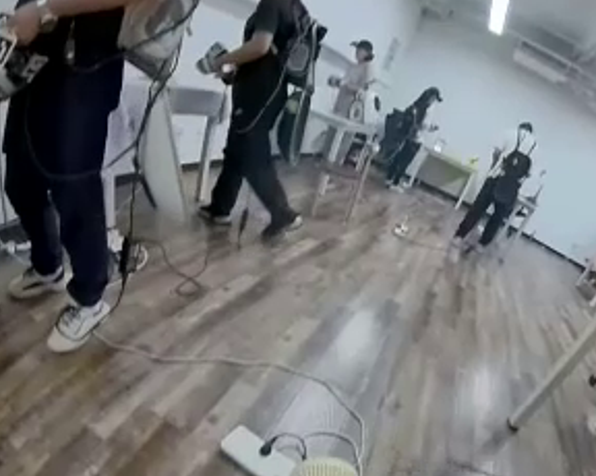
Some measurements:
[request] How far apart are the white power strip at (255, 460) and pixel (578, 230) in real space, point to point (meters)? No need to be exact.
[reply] Approximately 6.2 m.
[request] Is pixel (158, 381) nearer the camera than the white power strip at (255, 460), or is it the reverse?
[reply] The white power strip at (255, 460).
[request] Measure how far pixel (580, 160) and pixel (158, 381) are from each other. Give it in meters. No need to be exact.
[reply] Approximately 6.2 m.
